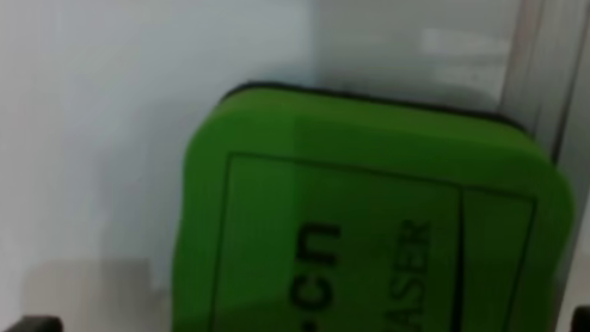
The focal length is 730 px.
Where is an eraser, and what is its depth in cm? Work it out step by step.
Pixel: (366, 282)
Edges: (172, 263), (552, 286)
Apparent size = sqrt((552 - 172)^2 + (286 - 263)^2) = 381 px
Actual size ≈ 6.1 cm
Distance from the camera = focal length * actual size / apparent size = 730 * 6.1 / 381 = 11.7 cm
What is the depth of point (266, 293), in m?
0.120
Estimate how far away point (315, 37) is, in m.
0.133
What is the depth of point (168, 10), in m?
0.133
